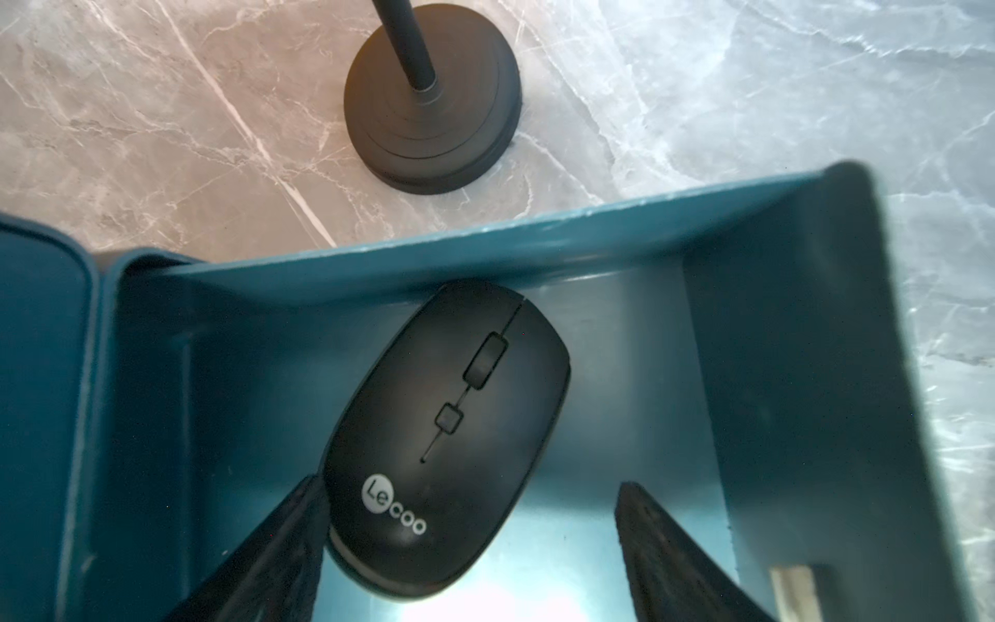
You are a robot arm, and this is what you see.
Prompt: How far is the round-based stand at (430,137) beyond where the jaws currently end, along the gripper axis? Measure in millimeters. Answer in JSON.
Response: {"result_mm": 166}

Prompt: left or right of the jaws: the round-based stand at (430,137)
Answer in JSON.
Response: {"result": "left"}

